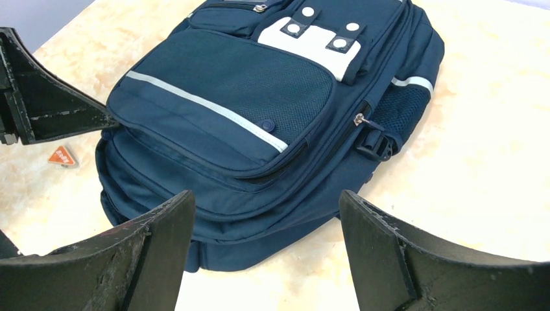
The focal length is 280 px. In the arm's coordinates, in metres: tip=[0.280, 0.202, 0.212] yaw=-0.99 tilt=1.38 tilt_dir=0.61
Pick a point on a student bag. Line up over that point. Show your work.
Student bag: pixel (246, 97)
Where the gripper would land: (295, 259)
Error right in the picture ≈ -0.033 m
Error up in the picture ≈ 0.128 m
Picture right, in the arm's axes = (cos(yaw), sin(yaw)) = (cos(-0.99), sin(-0.99)) = (0.549, -0.836)
Picture up, in the arm's axes = (-sin(yaw), cos(yaw)) = (0.836, 0.549)
Move = error right · picture right + error up · picture up = -0.033 · (0.549, -0.836) + 0.128 · (0.836, 0.549) = (0.089, 0.098) m
New position = tip + move = (0.280, 0.202) + (0.089, 0.098) = (0.369, 0.300) m
Length of the move = √(0.089² + 0.098²) = 0.132 m
Lined up already (within 0.02 m)? 0.132 ≥ 0.02, so no
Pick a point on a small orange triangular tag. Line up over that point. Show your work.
Small orange triangular tag: pixel (63, 155)
Where the gripper would land: (295, 259)
Error right in the picture ≈ -0.358 m
Error up in the picture ≈ 0.157 m
Picture right, in the arm's axes = (cos(yaw), sin(yaw)) = (cos(-0.99), sin(-0.99)) = (0.549, -0.836)
Picture up, in the arm's axes = (-sin(yaw), cos(yaw)) = (0.836, 0.549)
Move = error right · picture right + error up · picture up = -0.358 · (0.549, -0.836) + 0.157 · (0.836, 0.549) = (-0.065, 0.385) m
New position = tip + move = (0.280, 0.202) + (-0.065, 0.385) = (0.215, 0.587) m
Length of the move = √((-0.065)² + 0.385²) = 0.390 m
Lined up already (within 0.02 m)? 0.390 ≥ 0.02, so no
